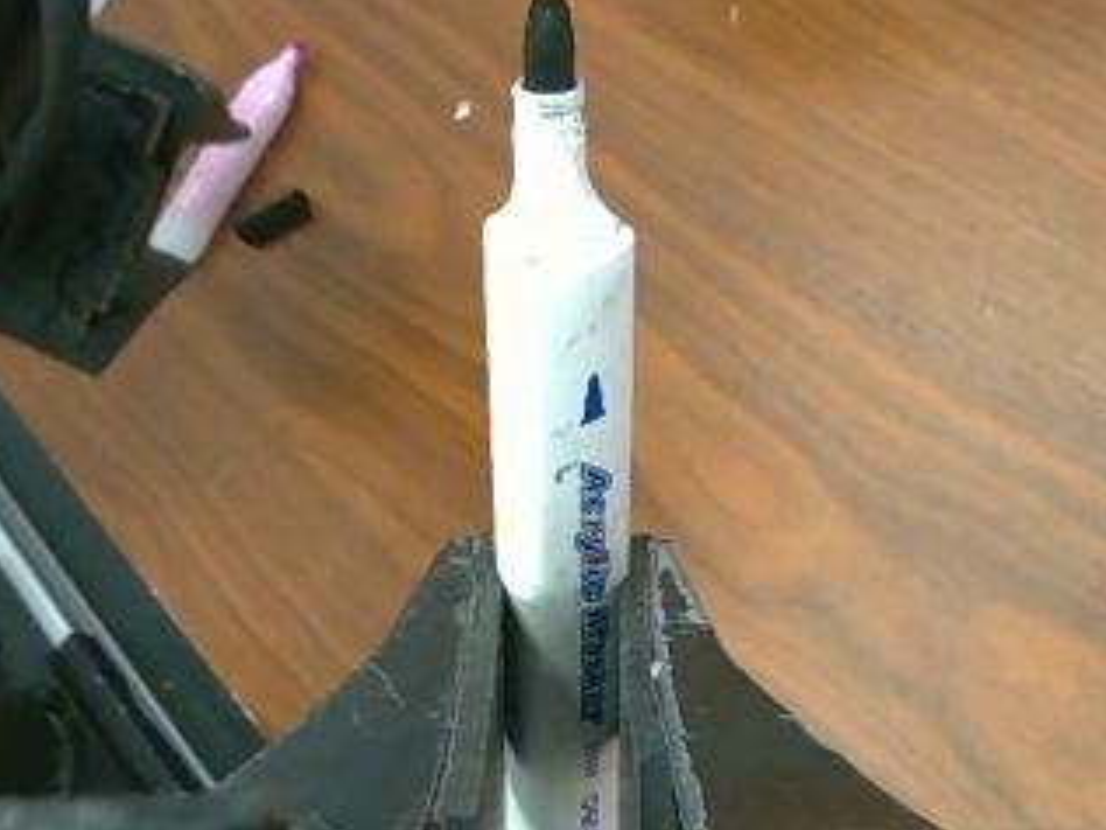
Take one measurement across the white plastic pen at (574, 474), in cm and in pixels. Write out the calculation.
Actual size ≈ 1.2 cm
Opposite edges: (495, 474), (628, 474)
Size in pixels = 628 - 495 = 133 px
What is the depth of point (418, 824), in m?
0.077
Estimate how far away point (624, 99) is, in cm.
48.1
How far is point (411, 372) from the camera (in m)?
0.493
